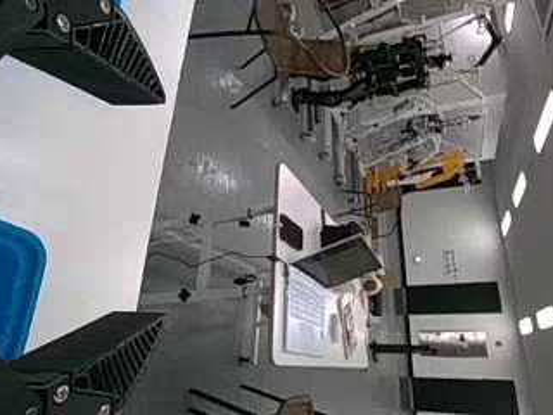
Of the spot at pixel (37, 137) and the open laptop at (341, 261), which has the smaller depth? The spot at pixel (37, 137)
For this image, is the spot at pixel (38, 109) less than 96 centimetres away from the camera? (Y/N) Y
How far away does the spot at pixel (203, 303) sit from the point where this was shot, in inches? 74.8 inches
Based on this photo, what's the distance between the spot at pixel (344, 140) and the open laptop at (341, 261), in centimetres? 379.0 centimetres
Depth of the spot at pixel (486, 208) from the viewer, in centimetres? 858.3 centimetres
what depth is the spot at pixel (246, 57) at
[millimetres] 2664 millimetres
